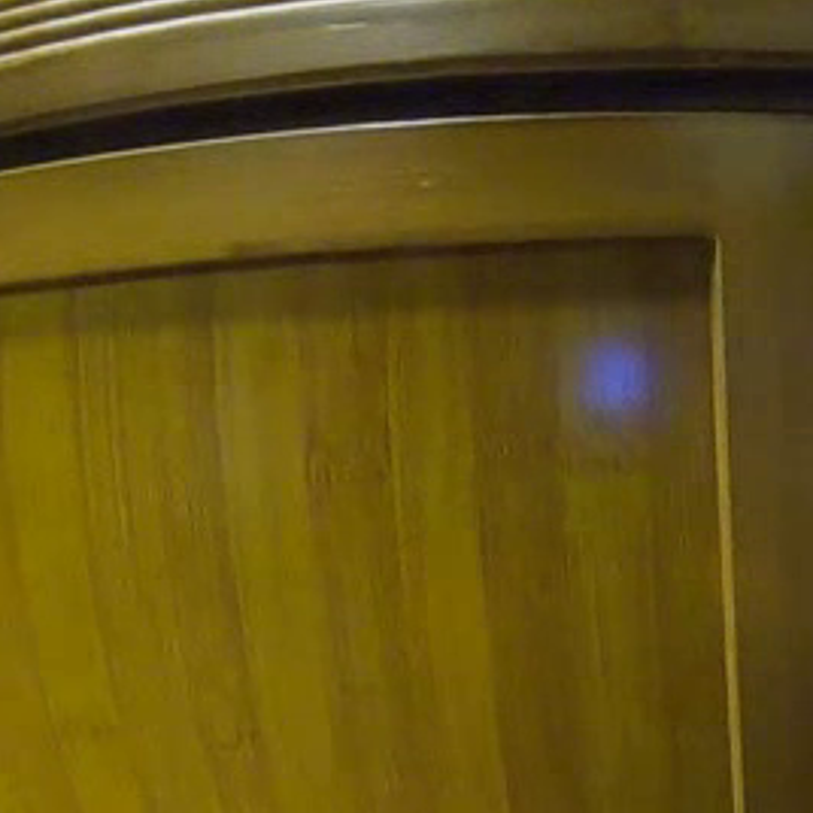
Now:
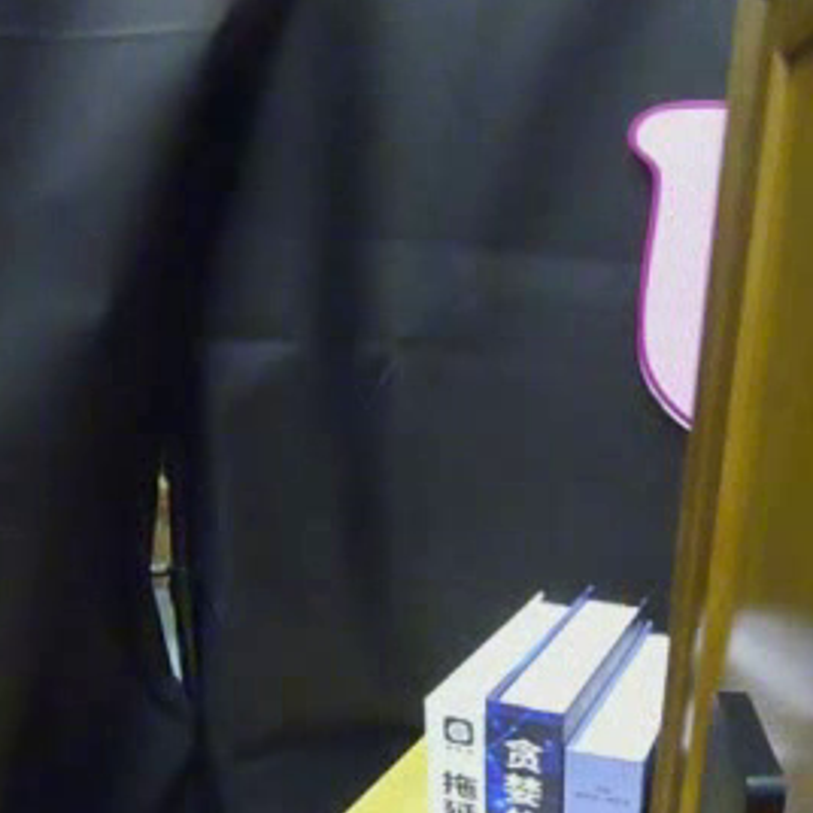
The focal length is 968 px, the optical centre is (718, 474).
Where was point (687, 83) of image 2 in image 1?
hidden
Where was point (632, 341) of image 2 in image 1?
hidden
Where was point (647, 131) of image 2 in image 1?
hidden
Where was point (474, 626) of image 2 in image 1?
out of view
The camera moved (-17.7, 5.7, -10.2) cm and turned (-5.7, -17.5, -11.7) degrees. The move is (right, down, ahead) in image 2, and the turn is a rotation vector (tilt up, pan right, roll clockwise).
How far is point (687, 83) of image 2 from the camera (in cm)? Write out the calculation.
Same point in image 1: hidden, so can't triangulate
Depth by eye ≈ 71.3 cm
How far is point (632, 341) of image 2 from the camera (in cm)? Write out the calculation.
Same point in image 1: hidden, so can't triangulate
Depth by eye ≈ 76.6 cm
